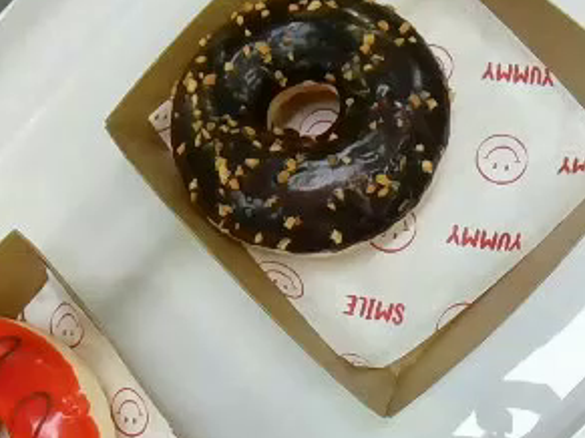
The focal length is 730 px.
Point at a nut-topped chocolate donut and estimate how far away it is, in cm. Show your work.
Position in the image: (284, 189)
Edge pixels: (171, 121), (447, 121)
Size in the image = 447 - 171 = 276 px
Physical size ≈ 8.8 cm
Depth = focal length × physical size / size in the image = 730 × 8.8 / 276 = 23.3 cm
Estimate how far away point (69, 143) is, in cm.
28.1
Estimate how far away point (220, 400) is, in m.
0.252
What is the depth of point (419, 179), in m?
0.218
